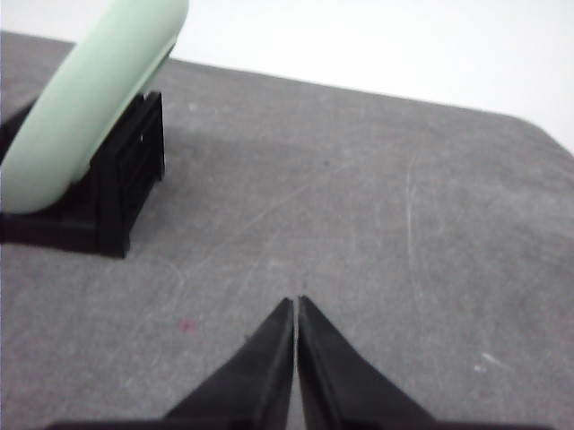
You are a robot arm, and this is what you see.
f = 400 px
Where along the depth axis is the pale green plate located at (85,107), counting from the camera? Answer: 0.199m.
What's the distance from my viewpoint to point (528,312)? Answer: 0.302m.
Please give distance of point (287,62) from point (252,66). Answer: 0.058m.
